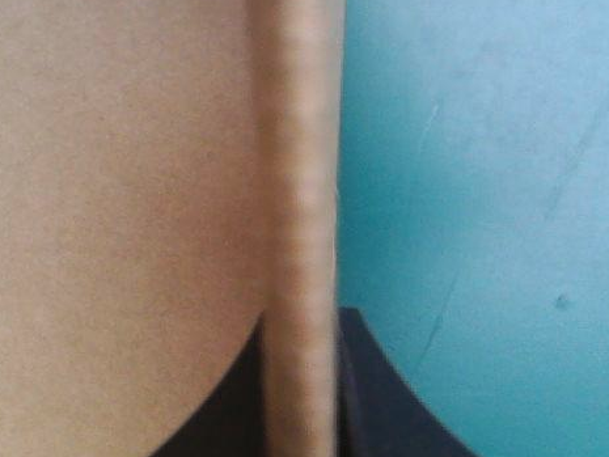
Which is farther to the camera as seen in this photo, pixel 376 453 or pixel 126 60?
pixel 126 60

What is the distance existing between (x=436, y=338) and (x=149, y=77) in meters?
0.11

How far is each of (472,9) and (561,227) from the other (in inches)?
2.62

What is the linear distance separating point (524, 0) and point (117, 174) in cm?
11.8

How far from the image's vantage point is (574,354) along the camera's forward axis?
7.77 inches

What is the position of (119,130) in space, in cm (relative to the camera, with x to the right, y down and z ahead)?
(-4.9, -2.6, 17.0)

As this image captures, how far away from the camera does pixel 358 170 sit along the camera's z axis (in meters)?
0.19

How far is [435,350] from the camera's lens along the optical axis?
20.1 centimetres

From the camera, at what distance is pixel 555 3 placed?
168mm

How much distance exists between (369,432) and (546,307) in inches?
5.11

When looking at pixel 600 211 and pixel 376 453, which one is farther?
pixel 600 211

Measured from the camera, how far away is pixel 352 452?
0.252ft

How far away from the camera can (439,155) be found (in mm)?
183

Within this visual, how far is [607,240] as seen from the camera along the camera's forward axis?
0.19 meters

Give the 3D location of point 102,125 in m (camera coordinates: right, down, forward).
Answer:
(-0.053, -0.027, 0.170)

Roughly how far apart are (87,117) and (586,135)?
135 millimetres

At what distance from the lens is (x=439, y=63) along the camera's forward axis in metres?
0.17

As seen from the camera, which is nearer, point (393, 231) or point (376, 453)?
point (376, 453)

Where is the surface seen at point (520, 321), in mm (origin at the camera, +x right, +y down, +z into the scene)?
(64, 27, 196)

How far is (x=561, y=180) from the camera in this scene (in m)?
0.18

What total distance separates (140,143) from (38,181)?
3.0 cm
